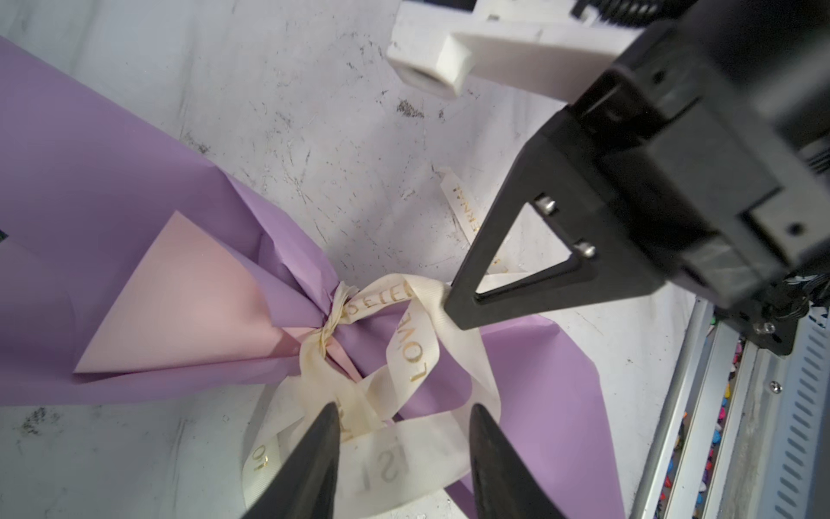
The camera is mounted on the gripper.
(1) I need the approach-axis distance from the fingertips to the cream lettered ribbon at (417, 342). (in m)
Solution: 0.044 metres.
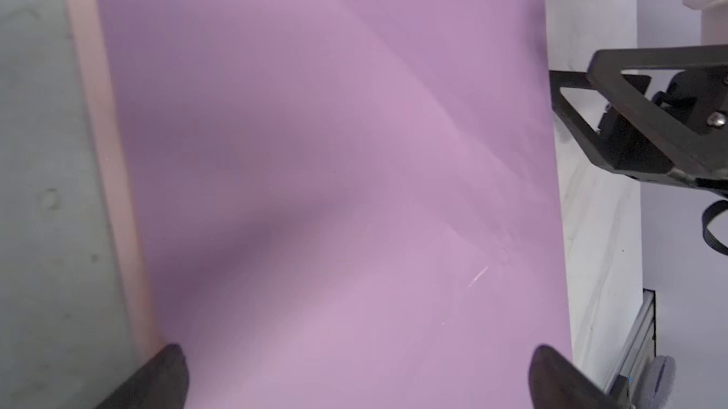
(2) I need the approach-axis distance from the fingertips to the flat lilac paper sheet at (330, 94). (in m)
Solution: 0.067 metres.
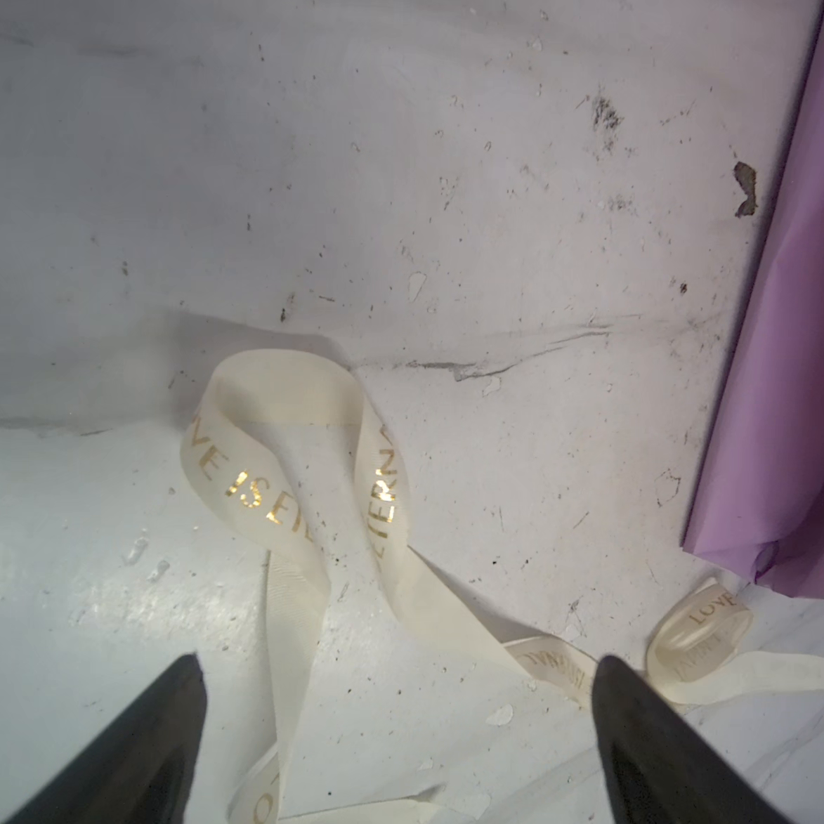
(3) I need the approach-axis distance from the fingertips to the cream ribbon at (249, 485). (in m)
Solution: 0.077 metres.
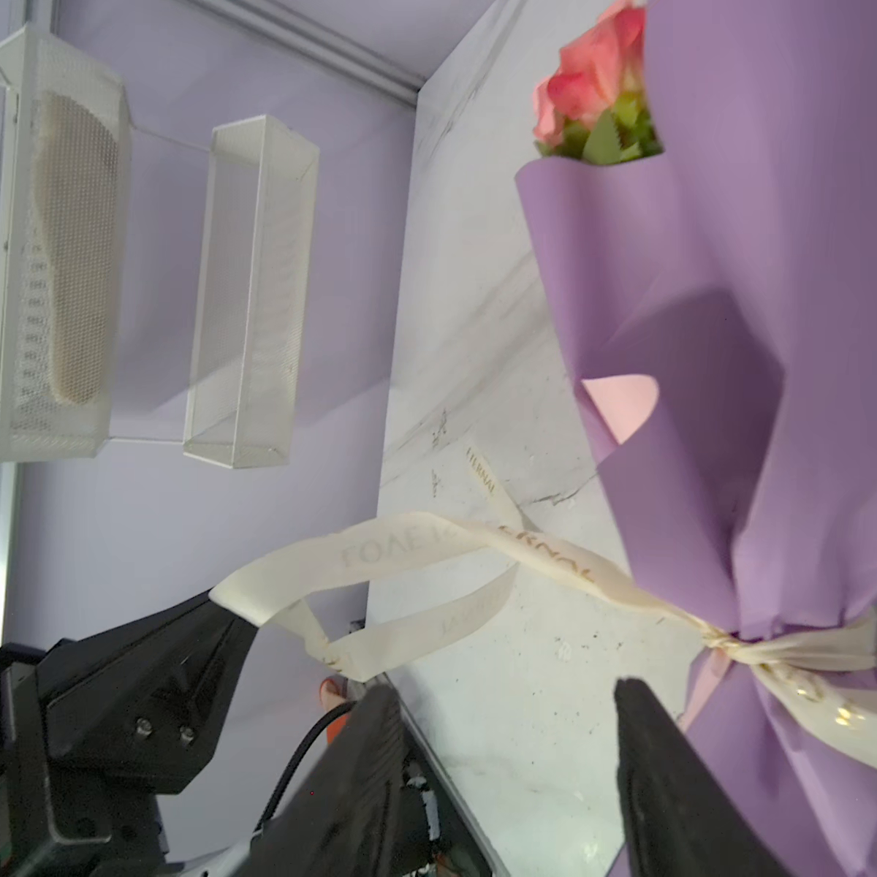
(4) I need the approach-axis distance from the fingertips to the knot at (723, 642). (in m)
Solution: 0.058 metres.
